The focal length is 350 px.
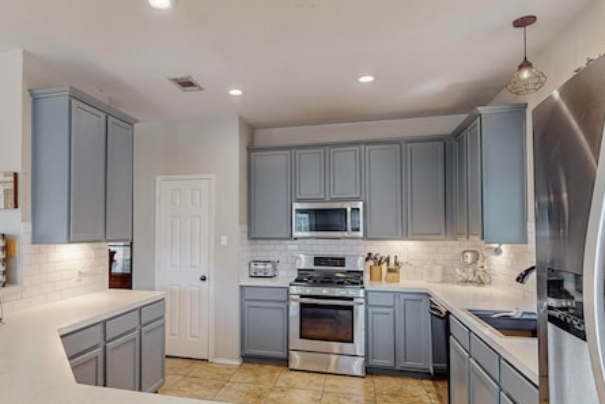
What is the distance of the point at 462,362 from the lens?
212 cm

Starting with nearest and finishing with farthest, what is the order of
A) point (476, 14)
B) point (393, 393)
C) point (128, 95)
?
point (476, 14), point (393, 393), point (128, 95)

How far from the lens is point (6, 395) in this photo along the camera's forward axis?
125 centimetres

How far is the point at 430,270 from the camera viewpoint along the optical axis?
3623mm

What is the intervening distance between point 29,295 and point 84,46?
178 centimetres

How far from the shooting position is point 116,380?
2.64 metres

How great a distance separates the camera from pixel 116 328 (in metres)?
2.65

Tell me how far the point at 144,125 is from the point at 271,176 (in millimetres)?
1614

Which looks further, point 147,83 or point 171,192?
point 171,192

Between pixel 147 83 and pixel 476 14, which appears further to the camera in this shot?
pixel 147 83

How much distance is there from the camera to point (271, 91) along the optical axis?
133 inches

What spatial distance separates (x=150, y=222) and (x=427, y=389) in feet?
11.5

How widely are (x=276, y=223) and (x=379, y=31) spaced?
239 centimetres

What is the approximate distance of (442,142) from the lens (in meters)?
3.62

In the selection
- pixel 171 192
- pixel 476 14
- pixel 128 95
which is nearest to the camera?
pixel 476 14

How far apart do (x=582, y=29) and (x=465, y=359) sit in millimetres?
2144

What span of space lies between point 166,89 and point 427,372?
359 cm

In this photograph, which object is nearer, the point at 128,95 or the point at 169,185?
the point at 128,95

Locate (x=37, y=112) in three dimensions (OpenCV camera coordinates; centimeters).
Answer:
(-190, -64, 285)

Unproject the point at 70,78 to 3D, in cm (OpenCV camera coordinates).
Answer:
(-186, -99, 318)

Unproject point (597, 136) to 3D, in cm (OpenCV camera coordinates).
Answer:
(60, -13, 65)

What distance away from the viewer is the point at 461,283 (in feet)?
11.1

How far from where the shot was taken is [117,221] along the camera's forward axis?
128 inches
